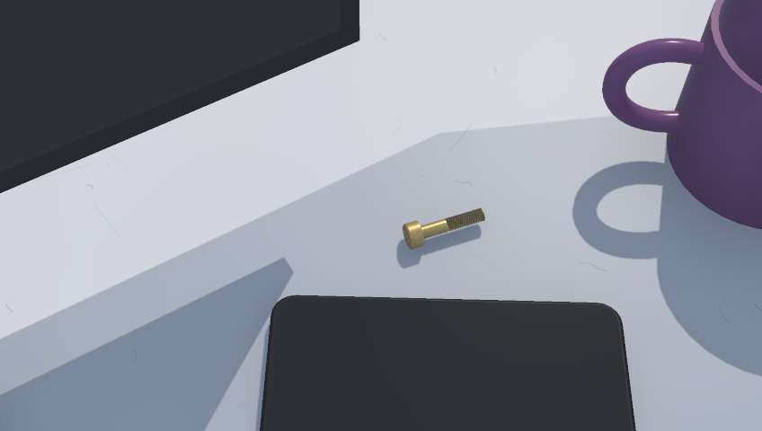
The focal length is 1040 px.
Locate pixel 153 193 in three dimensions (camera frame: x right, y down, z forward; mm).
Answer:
(-101, -10, 458)

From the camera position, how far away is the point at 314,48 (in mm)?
401

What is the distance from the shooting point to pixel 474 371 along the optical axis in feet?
1.313

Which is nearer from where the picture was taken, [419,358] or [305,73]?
[419,358]

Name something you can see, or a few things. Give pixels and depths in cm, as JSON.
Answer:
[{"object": "mug", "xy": [707, 109], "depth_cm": 42.5}]

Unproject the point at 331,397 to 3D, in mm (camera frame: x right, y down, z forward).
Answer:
(-19, 69, 393)

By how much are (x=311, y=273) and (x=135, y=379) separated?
8.3 centimetres

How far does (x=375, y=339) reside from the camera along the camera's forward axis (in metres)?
0.408

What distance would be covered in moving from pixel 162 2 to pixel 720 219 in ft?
0.843

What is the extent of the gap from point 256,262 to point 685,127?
7.62 inches

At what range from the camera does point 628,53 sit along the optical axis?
0.426 meters

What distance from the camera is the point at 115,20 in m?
0.337

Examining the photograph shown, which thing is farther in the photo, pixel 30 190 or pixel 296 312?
pixel 30 190

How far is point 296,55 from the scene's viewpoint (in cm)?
39.8

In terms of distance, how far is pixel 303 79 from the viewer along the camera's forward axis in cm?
49.7

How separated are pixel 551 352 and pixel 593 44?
0.587 ft

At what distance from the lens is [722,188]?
0.441 meters
